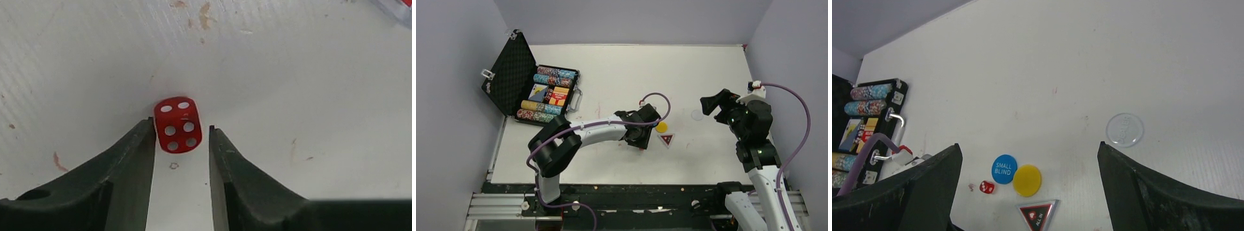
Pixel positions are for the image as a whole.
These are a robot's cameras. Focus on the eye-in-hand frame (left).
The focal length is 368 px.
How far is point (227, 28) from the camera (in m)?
0.15
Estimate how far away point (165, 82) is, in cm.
15.3
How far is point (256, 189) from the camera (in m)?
0.08
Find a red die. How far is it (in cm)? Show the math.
Pixel: (177, 124)
Edges: (172, 98), (183, 153)
Size in the image = √((183 − 172)² + (153 − 98)²) = 56 px
Actual size ≈ 2.3 cm
Distance from the camera = focal length × actual size / size in the image = 368 × 2.3 / 56 = 15.1 cm
